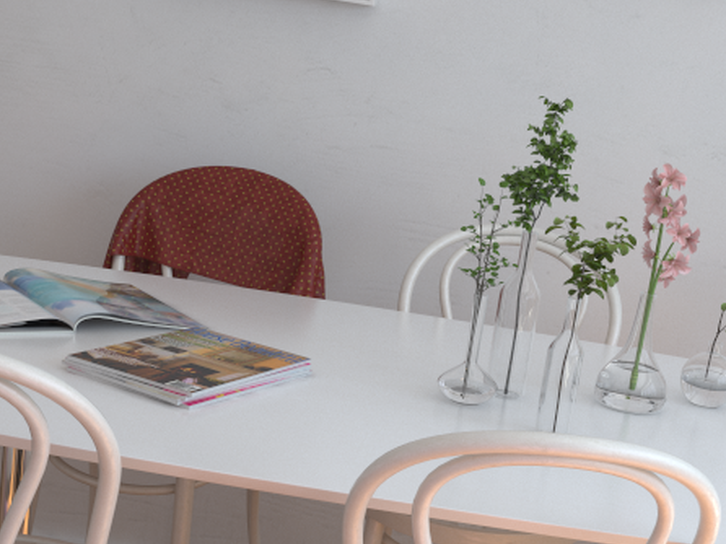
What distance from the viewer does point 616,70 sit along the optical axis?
2817mm

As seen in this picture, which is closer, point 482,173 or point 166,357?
point 166,357

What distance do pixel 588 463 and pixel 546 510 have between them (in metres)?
0.22

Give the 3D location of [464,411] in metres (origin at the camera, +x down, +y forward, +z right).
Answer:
(0.19, 1.91, 0.14)

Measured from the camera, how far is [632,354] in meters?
2.02

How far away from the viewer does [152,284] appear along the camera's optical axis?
2.40m

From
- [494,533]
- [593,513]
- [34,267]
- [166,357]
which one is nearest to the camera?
[593,513]

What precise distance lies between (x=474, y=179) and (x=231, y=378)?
45.6 inches

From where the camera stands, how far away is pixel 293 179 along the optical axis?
9.61 ft

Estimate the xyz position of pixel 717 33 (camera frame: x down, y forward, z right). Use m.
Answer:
(-0.46, 2.78, 0.68)

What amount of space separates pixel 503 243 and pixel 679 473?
124 centimetres

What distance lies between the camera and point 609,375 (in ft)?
6.63

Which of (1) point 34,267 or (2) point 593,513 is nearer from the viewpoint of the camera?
(2) point 593,513

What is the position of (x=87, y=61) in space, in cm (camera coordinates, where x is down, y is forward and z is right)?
(-41, 293, -54)

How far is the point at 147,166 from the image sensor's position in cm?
296

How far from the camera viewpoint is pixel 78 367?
1.85 meters

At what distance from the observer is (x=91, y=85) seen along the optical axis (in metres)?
2.94

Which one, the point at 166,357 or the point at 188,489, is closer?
the point at 166,357

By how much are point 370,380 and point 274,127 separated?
3.37 feet

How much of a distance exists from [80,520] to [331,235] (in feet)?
2.71

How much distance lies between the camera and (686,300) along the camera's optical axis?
9.45 feet

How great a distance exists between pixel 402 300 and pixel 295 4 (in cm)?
68

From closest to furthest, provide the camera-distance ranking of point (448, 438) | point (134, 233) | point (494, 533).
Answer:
point (448, 438), point (494, 533), point (134, 233)
